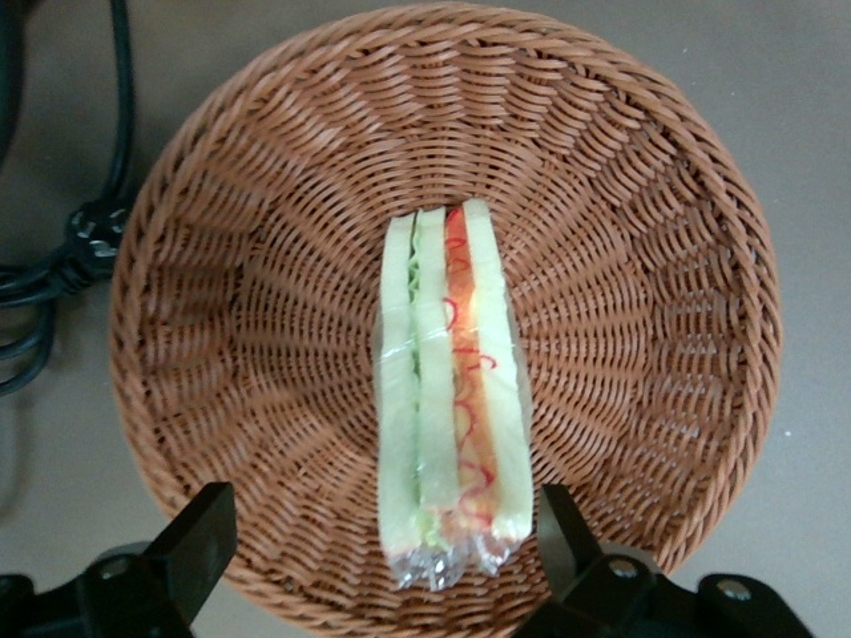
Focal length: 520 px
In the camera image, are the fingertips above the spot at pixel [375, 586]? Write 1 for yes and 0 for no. 1.
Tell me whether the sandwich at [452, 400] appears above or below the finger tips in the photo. In the photo, the sandwich at [452, 400] is above the finger tips.
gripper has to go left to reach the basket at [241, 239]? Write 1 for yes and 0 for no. 1
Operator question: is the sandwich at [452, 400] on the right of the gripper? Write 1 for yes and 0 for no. 1
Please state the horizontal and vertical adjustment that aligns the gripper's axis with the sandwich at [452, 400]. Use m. Move the gripper 0.020 meters right and 0.023 meters up.
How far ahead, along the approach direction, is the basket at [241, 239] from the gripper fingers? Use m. Roughly 0.107 meters.
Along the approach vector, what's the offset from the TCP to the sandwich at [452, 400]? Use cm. Estimated 2.0 centimeters.
